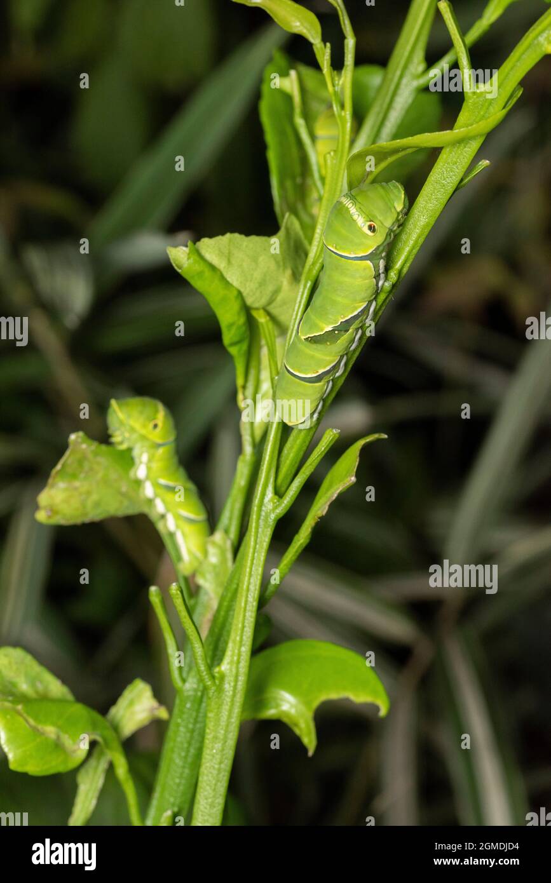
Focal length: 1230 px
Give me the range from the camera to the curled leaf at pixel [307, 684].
Approximately 0.189 m.
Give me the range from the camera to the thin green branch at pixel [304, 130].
Approximately 0.196 m.
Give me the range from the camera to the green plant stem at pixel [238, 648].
Approximately 0.176 m.
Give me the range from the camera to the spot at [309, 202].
Approximately 0.201 m.
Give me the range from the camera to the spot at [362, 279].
Approximately 0.165 m.
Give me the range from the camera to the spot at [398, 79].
Approximately 0.185 m.
